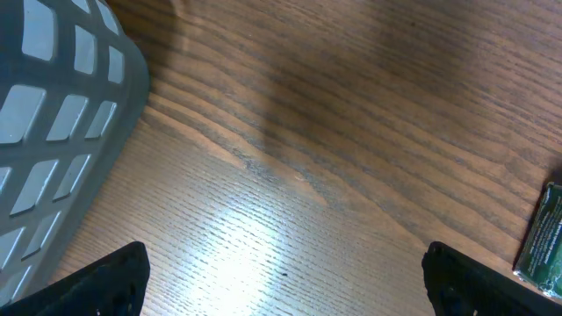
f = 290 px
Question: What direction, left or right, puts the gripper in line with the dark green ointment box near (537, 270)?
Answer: That's right.

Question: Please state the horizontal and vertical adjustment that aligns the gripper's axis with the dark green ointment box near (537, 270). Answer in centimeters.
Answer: Shift 15.5 cm to the right and 6.4 cm down.

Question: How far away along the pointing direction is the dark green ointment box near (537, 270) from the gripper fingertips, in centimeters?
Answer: Looks like 5.3 cm.

